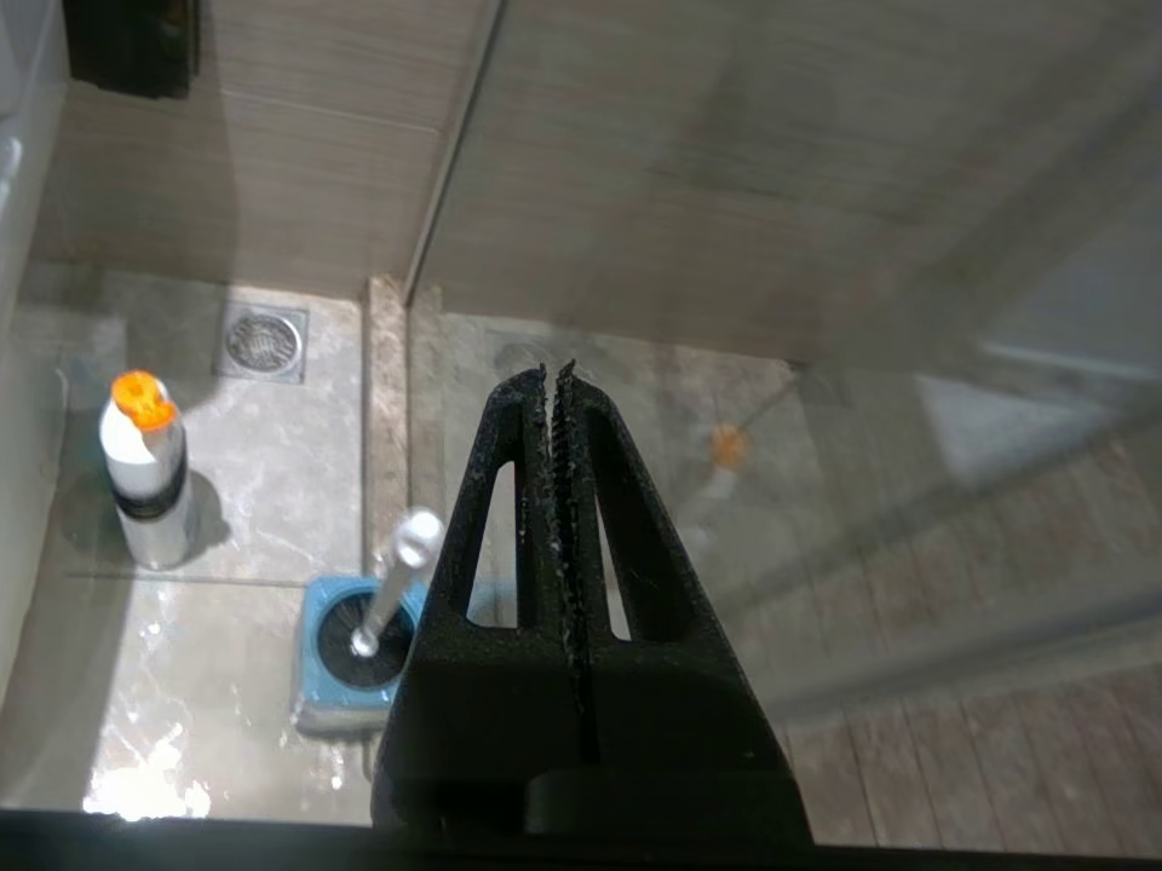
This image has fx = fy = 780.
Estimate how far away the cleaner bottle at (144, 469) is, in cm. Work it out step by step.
Actual size: about 5.7 cm
Endpoints: (109, 477), (186, 461)
Size in the image = sqrt((186 - 109)^2 + (477 - 461)^2) = 79 px
Distance = focal length * actual size / size in the image = 780 * 5.7 / 79 = 56.3 cm
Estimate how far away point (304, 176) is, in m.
0.787
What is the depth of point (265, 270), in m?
0.913
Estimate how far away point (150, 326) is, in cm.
87.3
